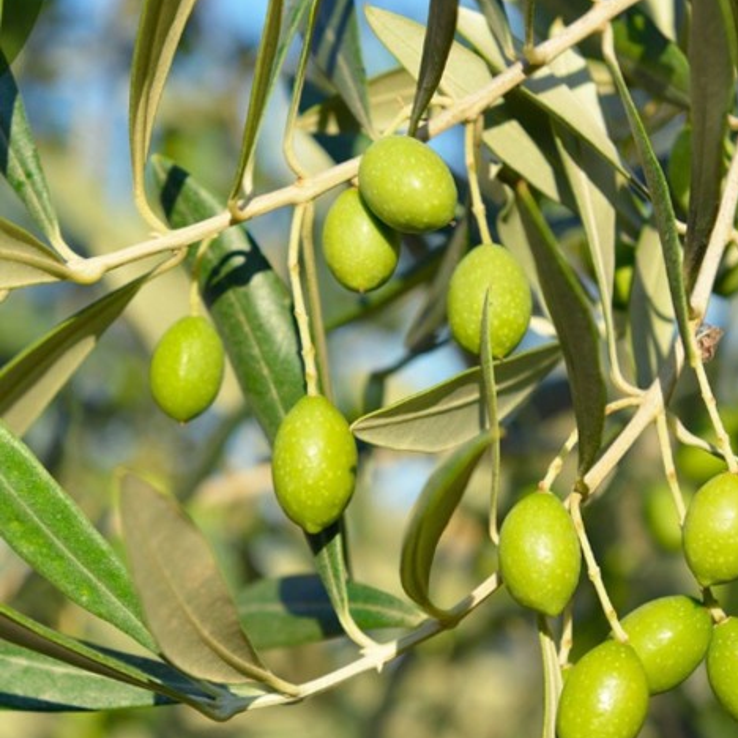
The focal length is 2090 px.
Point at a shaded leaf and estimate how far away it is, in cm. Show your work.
Pixel: (570, 328)
Edges: (519, 183), (595, 458)
Apparent size = √((595 - 519)² + (458 - 183)²) = 285 px
Physical size ≈ 4.5 cm
Distance from the camera = focal length · physical size / apparent size = 2090 · 4.5 / 285 = 33.0 cm
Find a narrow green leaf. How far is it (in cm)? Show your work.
Pixel: (659, 208)
Edges: (615, 60), (691, 350)
Apparent size = √((691 - 615)² + (350 - 60)²) = 300 px
Physical size ≈ 4.7 cm
Distance from the camera = focal length · physical size / apparent size = 2090 · 4.7 / 300 = 32.7 cm
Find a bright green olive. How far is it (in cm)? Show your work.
Pixel: (314, 464)
Edges: (313, 532), (314, 396)
Apparent size = √((314 - 313)² + (532 - 396)²) = 136 px
Physical size ≈ 2.3 cm
Distance from the camera = focal length · physical size / apparent size = 2090 · 2.3 / 136 = 35.3 cm
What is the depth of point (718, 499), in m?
0.330
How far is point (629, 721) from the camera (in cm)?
32.8
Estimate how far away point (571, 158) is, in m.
0.392
